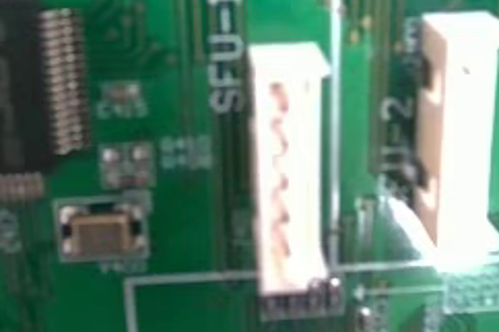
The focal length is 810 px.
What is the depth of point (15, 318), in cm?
4.9
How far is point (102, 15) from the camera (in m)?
0.04
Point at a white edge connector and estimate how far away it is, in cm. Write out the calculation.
Location: (285, 87)
Edges: (289, 44), (289, 293)
Apparent span = 293 − 44 = 249 px
Real span ≈ 1.3 cm
Depth = focal length × real span ÷ apparent span = 810 × 1.3 ÷ 249 = 4.2 cm
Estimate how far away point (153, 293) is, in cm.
4.9
